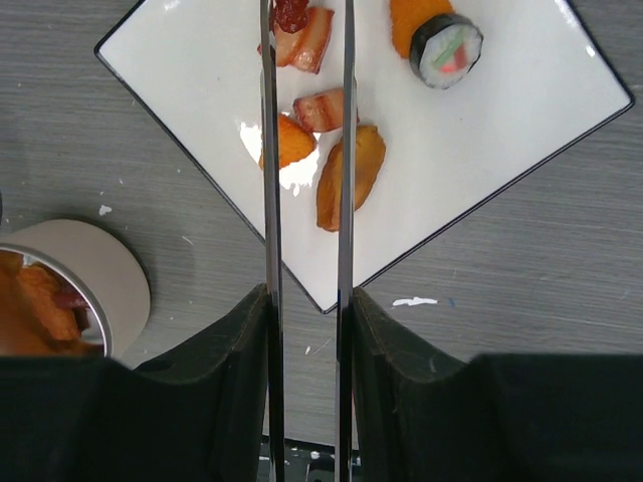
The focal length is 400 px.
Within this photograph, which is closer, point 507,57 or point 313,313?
point 507,57

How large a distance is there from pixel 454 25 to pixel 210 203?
0.598 feet

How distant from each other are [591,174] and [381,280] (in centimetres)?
14.7

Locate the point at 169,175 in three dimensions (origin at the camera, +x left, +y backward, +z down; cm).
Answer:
(10.1, -27.2, -4.9)

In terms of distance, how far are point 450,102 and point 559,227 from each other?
11.1 centimetres

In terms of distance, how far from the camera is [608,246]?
25.5cm

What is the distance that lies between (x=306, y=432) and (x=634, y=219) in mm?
290

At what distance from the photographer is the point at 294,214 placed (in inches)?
10.06

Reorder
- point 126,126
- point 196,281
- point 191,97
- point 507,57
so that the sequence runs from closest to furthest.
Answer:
point 507,57 → point 191,97 → point 126,126 → point 196,281

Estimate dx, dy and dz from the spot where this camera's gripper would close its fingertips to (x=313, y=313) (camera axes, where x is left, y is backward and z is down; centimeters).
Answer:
(-0.1, -14.8, 3.3)

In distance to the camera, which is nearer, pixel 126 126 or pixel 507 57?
pixel 507 57

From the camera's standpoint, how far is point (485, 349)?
0.292 metres

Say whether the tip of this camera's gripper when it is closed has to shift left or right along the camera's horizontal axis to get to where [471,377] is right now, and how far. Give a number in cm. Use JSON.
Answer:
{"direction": "right", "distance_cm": 1.6}

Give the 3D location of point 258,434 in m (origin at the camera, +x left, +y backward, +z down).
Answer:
(0.012, -0.085, 0.041)

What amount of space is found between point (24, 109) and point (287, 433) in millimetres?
320

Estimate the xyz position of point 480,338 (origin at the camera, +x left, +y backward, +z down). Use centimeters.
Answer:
(-12.1, -28.9, 6.9)

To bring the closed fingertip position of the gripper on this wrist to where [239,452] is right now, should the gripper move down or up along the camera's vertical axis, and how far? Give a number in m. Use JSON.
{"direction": "down", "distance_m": 0.019}

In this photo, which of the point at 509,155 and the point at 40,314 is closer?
the point at 509,155

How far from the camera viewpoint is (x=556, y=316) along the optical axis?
0.907 feet

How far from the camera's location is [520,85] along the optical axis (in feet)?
0.707

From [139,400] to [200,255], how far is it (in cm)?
26.5

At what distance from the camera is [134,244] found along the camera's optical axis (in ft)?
0.964

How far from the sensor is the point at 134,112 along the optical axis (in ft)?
0.850

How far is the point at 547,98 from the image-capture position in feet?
0.702

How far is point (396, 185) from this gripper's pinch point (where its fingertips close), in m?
0.121

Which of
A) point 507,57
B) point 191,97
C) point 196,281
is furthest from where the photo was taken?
point 196,281

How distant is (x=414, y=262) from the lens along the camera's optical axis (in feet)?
0.900
